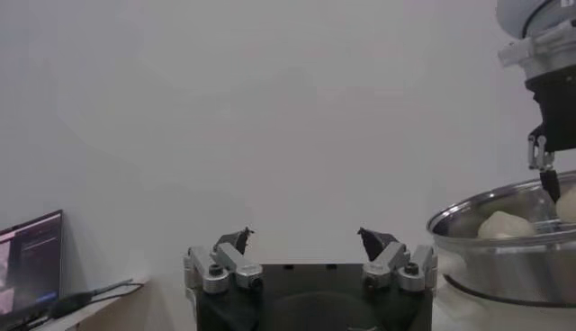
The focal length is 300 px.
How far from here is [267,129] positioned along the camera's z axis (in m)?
0.718

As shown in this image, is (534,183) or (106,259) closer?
(534,183)

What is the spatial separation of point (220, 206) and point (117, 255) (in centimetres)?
31.0

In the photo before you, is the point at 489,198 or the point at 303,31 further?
the point at 303,31

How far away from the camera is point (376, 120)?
69.7 centimetres

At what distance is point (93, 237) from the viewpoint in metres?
0.774

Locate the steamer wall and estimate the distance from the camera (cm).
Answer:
(504,260), 32.0 cm

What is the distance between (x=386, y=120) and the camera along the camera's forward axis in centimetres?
69.6

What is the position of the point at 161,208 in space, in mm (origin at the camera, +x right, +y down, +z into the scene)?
(-324, 105, 749)

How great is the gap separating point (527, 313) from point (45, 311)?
3.066 ft

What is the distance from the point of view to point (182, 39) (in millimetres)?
733

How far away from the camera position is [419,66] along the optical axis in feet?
2.255

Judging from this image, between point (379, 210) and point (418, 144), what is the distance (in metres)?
0.183

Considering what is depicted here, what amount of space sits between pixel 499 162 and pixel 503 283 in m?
0.468

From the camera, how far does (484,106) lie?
26.91 inches

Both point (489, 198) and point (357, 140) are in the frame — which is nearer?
point (489, 198)

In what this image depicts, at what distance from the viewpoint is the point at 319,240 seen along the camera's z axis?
715 millimetres

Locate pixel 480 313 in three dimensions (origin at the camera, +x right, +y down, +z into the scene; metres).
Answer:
(0.240, 0.184, 0.368)
